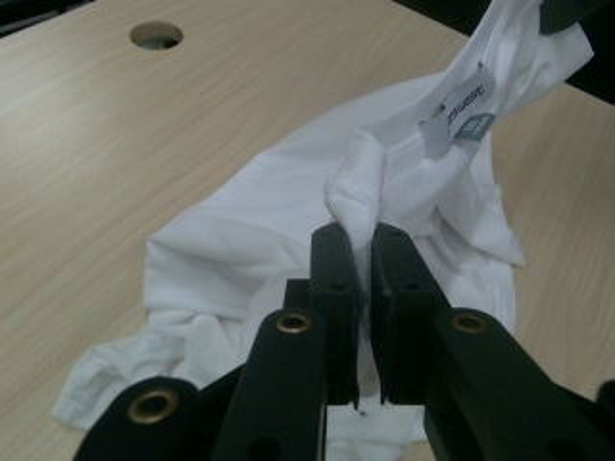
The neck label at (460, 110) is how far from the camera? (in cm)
Around 17.3 centimetres
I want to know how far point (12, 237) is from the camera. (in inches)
Around 10.4 inches
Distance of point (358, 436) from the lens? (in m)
Around 0.221 metres
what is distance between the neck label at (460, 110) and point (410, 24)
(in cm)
Around 36.4 centimetres
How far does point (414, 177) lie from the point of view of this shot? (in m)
Around 0.172 metres
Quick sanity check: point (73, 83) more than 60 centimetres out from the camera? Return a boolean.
False
